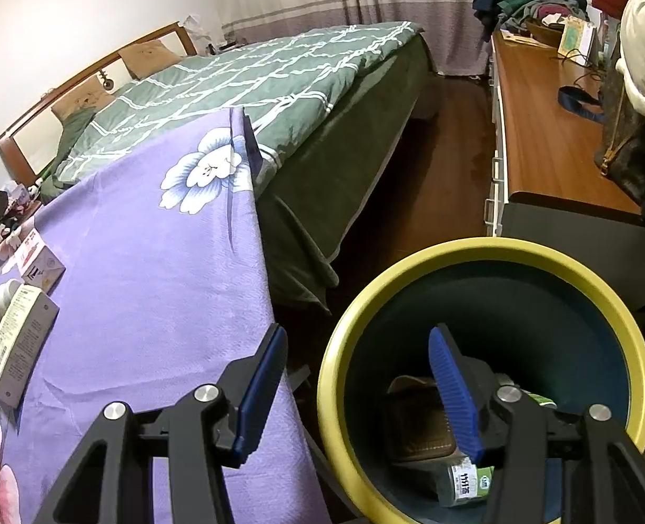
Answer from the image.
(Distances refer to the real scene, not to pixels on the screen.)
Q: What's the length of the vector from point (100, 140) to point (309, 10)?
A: approx 211 cm
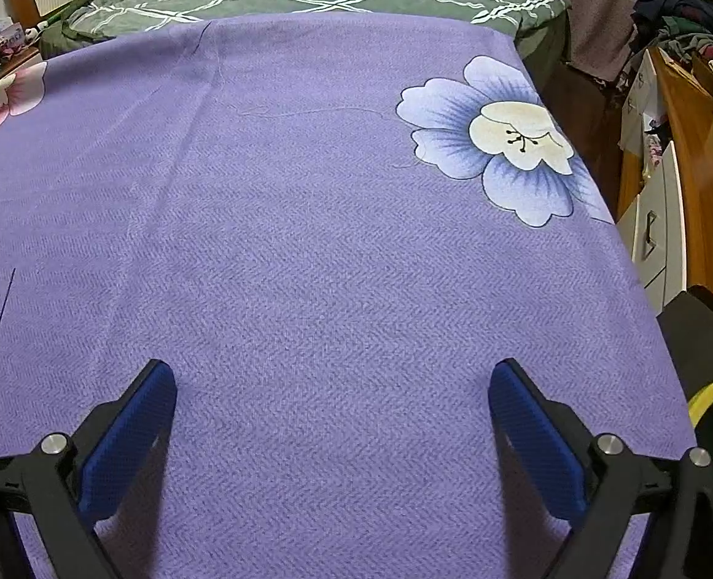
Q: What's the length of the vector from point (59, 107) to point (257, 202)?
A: approx 22 cm
